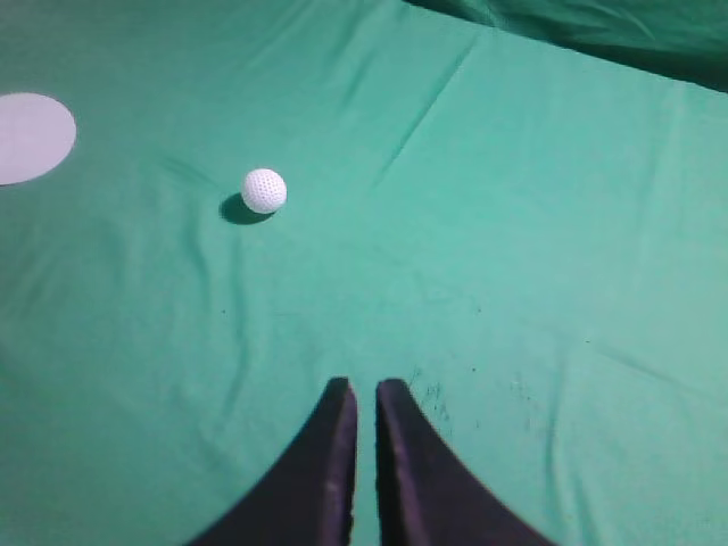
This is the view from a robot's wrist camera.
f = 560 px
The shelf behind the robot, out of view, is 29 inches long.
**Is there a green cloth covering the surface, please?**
Yes, a green cloth covers the surface.

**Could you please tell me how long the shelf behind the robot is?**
29 inches

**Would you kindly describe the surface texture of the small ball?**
The small ball is covered in little dimples, like a golf ball.

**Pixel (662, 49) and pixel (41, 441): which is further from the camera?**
Pixel (662, 49) is farther.

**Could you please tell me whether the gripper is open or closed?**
Slightly open

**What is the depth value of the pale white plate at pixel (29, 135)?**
That's 58.0 cm.

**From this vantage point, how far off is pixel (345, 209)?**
52.1 cm.

